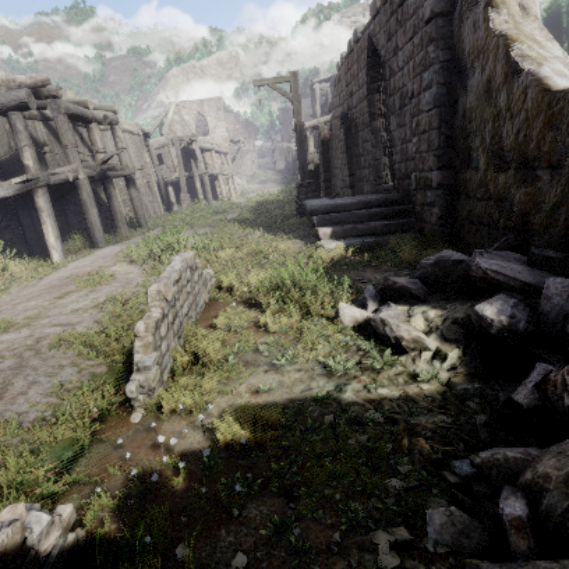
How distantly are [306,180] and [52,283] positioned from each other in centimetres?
929

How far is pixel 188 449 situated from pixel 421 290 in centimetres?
338

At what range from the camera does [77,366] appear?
5128 millimetres

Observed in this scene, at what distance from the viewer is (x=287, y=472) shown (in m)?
3.42

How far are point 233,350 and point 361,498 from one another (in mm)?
2659

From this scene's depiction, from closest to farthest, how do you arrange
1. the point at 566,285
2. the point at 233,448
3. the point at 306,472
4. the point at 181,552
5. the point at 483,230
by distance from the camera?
the point at 181,552
the point at 306,472
the point at 233,448
the point at 566,285
the point at 483,230

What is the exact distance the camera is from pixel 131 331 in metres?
5.58

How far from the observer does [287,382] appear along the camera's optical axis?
15.3ft

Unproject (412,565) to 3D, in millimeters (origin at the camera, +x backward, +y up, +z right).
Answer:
(-2671, -1626, 723)

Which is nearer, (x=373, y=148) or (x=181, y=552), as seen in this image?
(x=181, y=552)

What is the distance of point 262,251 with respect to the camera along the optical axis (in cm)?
985

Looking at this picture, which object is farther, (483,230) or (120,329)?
(483,230)

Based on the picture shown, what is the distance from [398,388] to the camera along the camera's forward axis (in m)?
4.37

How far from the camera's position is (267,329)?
5986mm

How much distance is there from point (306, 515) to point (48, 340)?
4.54m

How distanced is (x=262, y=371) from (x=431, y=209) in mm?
5591

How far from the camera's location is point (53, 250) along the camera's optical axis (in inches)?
479

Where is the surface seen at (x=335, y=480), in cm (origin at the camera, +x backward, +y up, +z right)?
(-329, -142, 35)

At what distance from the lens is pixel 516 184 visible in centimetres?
643

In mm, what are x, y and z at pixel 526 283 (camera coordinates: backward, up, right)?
(-4915, 8, 2488)

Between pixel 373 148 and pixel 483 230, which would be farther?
pixel 373 148

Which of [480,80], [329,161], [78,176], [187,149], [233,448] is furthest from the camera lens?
[187,149]

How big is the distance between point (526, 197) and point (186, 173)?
3120 cm
